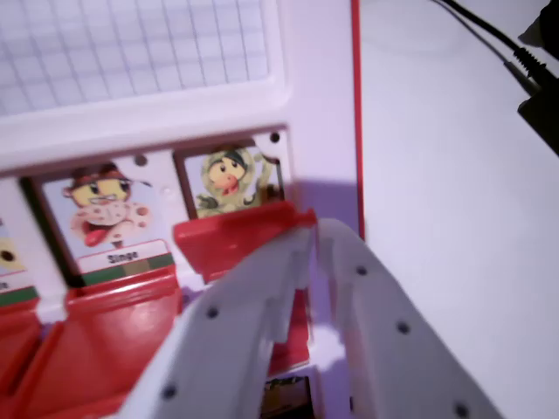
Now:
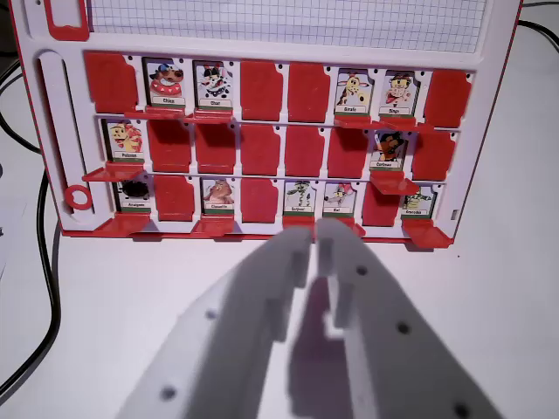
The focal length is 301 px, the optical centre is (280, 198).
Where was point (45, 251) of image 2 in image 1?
out of view
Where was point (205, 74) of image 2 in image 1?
out of view
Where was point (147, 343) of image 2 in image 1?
out of view
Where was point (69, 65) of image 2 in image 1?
out of view
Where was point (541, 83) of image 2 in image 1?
[445, 73]
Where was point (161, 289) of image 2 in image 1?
out of view
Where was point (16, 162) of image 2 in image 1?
out of view
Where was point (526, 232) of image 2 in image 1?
[490, 351]
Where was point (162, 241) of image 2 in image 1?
out of view
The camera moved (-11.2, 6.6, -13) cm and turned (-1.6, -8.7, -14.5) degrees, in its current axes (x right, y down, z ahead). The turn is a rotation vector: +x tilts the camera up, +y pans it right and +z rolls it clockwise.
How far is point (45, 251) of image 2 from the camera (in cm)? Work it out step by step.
Same point in image 1: out of view, so can't triangulate
Estimated depth ≈ 23.3 cm
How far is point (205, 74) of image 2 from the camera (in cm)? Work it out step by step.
Same point in image 1: out of view, so can't triangulate
Estimated depth ≈ 19.7 cm
